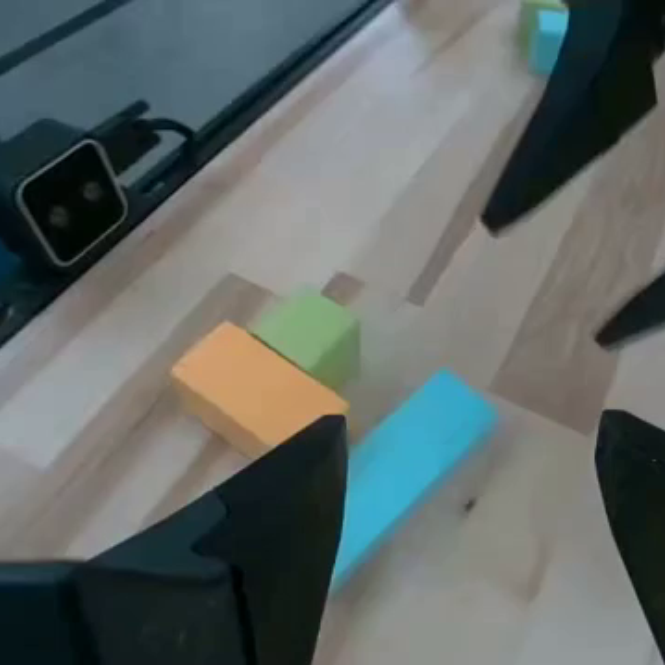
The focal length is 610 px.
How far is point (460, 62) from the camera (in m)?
0.399
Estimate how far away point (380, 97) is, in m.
0.368
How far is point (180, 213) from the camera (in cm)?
29.9
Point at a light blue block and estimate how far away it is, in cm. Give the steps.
Position in the image: (436, 428)
Edge pixels: (359, 444), (417, 501)
Span in the image = sqrt((417 - 359)^2 + (501 - 444)^2) = 81 px
Real span ≈ 2.9 cm
Depth = focal length * real span / span in the image = 610 * 2.9 / 81 = 21.8 cm
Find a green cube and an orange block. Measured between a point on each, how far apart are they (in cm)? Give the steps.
Green cube: at (308, 326), depth ≈ 23.0 cm
Orange block: at (250, 395), depth ≈ 21.2 cm
Difference in the image plane ≈ 3.0 cm
Depth difference = 23.0 - 21.2 = 1.8 cm
Straight-line distance = sqrt(difference in the image plane^2 + depth difference^2) = sqrt(3.0^2 + 1.8^2) = 3.5 cm
